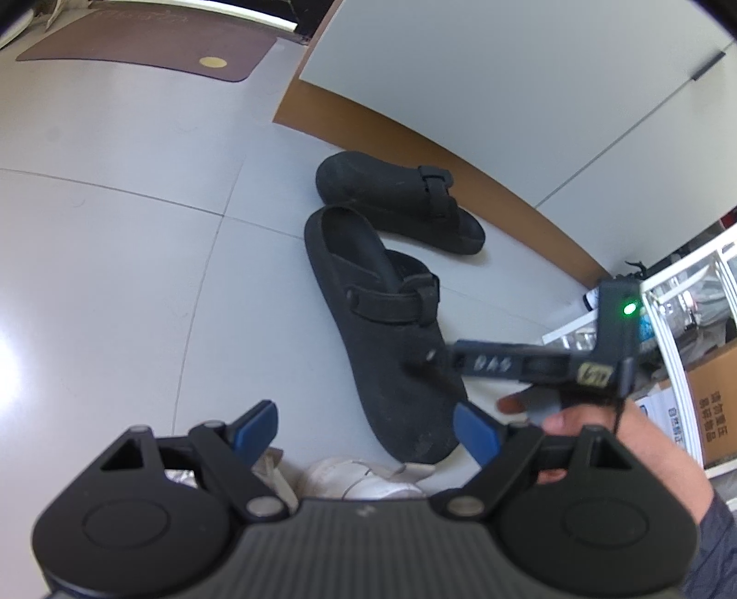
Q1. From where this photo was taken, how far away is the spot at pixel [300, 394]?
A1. 30.9 cm

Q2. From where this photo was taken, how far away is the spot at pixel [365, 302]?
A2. 32.1 cm

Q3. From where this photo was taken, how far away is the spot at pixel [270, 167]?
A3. 43.2 cm

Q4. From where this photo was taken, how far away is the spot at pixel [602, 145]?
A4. 45.7 cm

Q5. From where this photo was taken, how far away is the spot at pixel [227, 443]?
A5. 9.0 cm

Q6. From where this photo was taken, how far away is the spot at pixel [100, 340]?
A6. 24.0 cm

